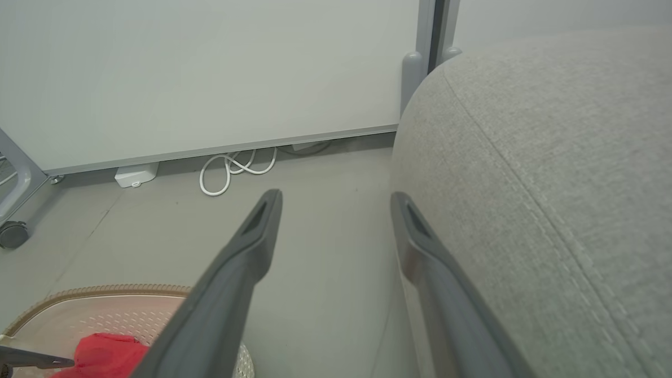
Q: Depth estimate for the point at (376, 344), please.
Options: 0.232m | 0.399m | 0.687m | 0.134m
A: 0.399m
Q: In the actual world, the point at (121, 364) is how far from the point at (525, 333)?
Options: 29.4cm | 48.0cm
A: 48.0cm
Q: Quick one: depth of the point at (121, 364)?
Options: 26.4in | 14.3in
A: 14.3in
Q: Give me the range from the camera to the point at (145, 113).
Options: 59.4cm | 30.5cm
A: 59.4cm
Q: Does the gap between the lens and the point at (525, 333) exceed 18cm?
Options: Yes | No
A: No
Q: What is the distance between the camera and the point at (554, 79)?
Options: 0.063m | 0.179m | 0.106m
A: 0.179m
